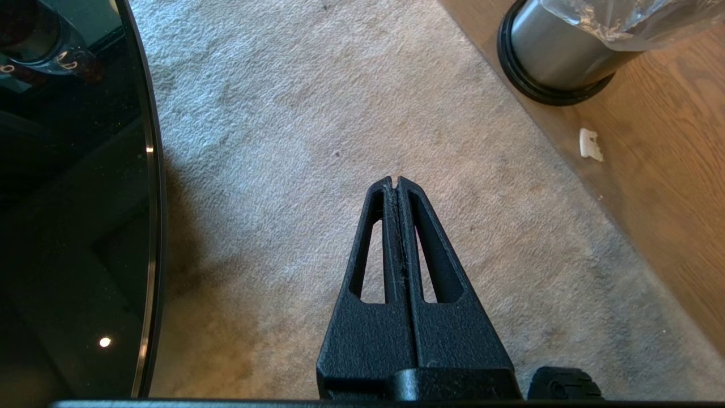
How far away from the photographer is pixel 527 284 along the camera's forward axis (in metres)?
0.650

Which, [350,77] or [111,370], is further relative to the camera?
[350,77]

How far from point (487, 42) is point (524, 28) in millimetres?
78

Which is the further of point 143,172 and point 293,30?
point 293,30

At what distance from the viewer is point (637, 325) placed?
25.49 inches

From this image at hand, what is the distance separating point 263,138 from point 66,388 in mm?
507

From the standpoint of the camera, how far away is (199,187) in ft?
2.152

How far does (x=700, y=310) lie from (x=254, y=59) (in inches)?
36.15

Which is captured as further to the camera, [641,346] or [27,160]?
[641,346]

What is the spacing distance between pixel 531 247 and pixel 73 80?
65.8cm

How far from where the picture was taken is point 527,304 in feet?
2.124

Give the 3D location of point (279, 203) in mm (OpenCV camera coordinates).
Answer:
(-144, -15, 655)

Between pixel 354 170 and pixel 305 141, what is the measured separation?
0.102 meters

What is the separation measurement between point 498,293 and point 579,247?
17.0 cm

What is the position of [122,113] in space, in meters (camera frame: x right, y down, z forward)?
(-0.143, -0.059, 0.221)

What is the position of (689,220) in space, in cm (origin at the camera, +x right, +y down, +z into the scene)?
(59.6, 1.4, 66.9)

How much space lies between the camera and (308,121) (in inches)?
26.36

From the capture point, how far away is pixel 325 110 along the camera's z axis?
2.204 feet

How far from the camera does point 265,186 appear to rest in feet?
2.157

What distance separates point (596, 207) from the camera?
2.182 ft

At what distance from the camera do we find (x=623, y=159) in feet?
2.219
